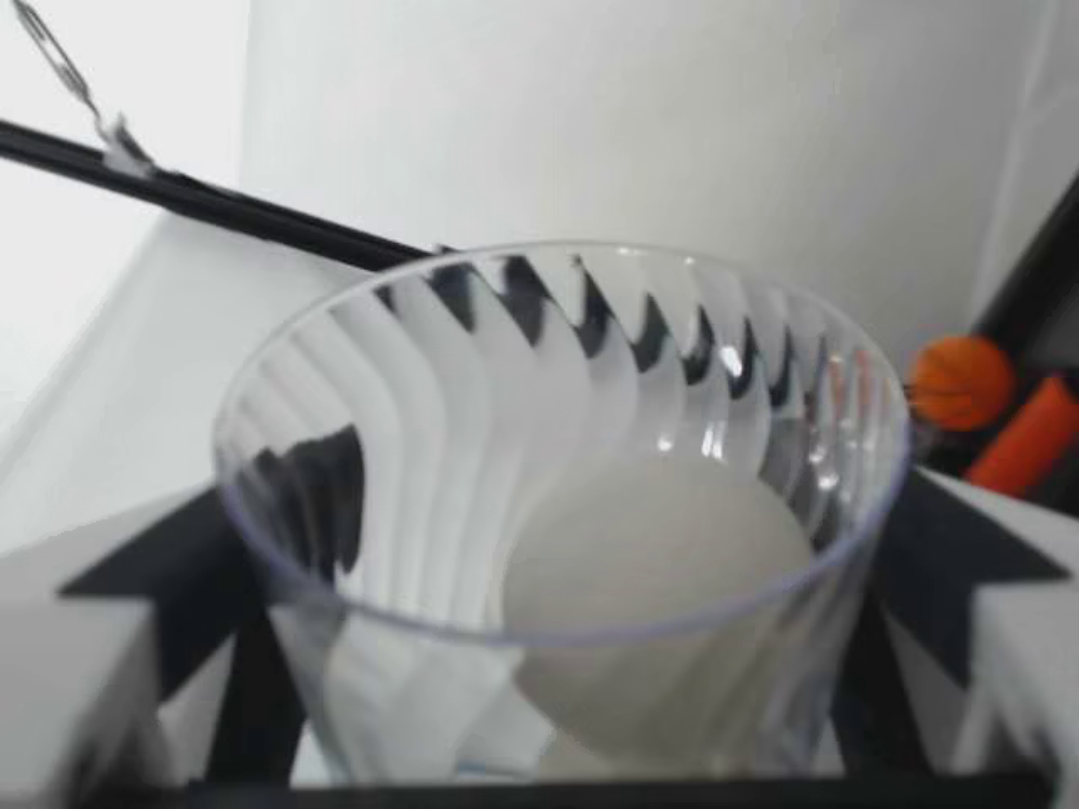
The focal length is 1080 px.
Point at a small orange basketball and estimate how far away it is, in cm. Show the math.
Pixel: (961, 378)
Opposite edges: (911, 383), (1014, 383)
Apparent size = 1014 − 911 = 103 px
Actual size ≈ 6.7 cm
Depth = focal length × actual size ÷ apparent size = 1080 × 6.7 ÷ 103 = 70.3 cm
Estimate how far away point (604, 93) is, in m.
0.74
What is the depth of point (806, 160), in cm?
78.0
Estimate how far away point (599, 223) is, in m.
0.78
